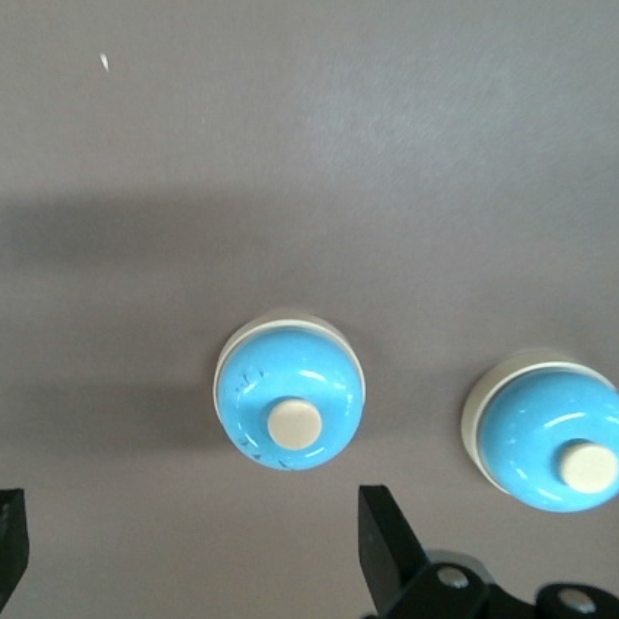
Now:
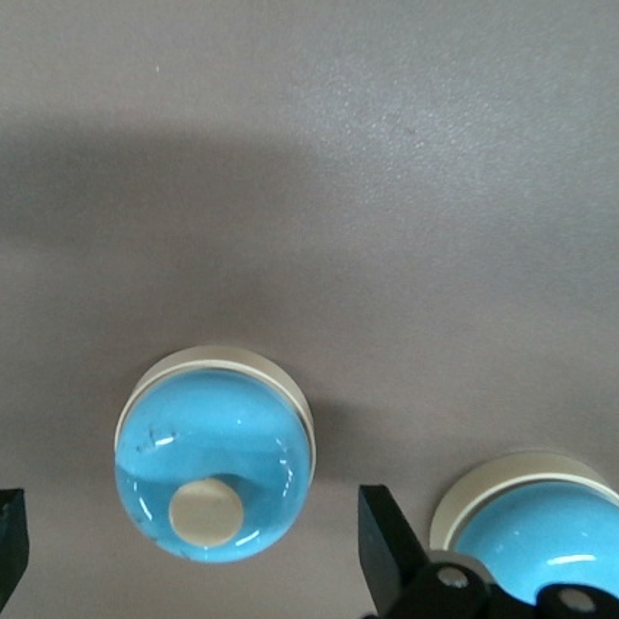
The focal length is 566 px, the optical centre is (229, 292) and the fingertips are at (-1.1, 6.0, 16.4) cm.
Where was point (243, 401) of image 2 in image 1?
[306, 345]
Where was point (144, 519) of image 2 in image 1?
[248, 441]
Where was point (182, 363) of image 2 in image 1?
[256, 327]
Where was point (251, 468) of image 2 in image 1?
[320, 391]
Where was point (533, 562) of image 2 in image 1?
[538, 427]
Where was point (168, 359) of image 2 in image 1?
[244, 327]
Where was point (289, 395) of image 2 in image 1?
[337, 338]
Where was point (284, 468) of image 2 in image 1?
[344, 388]
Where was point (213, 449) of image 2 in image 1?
[292, 380]
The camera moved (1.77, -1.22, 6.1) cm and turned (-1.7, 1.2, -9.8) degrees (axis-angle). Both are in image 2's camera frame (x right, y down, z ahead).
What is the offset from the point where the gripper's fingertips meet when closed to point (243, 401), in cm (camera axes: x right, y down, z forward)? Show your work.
In image 1: (306, 345)
Lens distortion: small
Without the rotation = (306, 345) rotated by (1.7, -1.2, 9.8) degrees = (285, 339)
Disparity in y = 339 − 401 = -62 px
Pixels from centre = 339 − 292 = 47 px
Depth = (focal length × move down − pixels from centre × move ahead) ÷ disparity = (566 × (-1.22) − 47 × 6.1) ÷ (-62) = (-690.52 − 286.7) ÷ (-62) = -977.22 ÷ (-62) = 15.8 cm
Right of the camera = (x − centre x) × depth ÷ focal length = (243 − 229) × 15.8 ÷ 566 = 0.4 cm
Down from the camera = (y − centre y) × depth ÷ focal length = (401 − 292) × 15.8 ÷ 566 = 3.0 cm
From the fingertips = (right, down, depth) − fingertips = (0.4, 3.0, 15.8) − (-1.1, 6.0, 16.4) = (1.5, -3.0, -0.6) cm
Between the fingers? no
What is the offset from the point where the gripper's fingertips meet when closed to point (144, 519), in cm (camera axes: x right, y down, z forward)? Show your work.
In image 1: (248, 441)
Lens distortion: small
Without the rotation = (248, 441) rotated by (1.7, -1.2, 9.8) degrees = (212, 423)
Disparity in y = 423 − 519 = -96 px
Pixels from centre = 423 − 292 = 131 px
Depth = (focal length × move down − pixels from centre × move ahead) ÷ disparity = (566 × (-1.22) − 131 × 6.1) ÷ (-96) = (-690.52 − 799.1) ÷ (-96) = -1489.62 ÷ (-96) = 15.5 cm
Right of the camera = (x − centre x) × depth ÷ focal length = (144 − 229) × 15.5 ÷ 566 = -2.3 cm
Down from the camera = (y − centre y) × depth ÷ focal length = (519 − 292) × 15.5 ÷ 566 = 6.2 cm
From the fingertips = (right, down, depth) − fingertips = (-2.3, 6.2, 15.5) − (-1.1, 6.0, 16.4) = (-1.2, 0.2, -0.9) cm
Between the fingers? yes
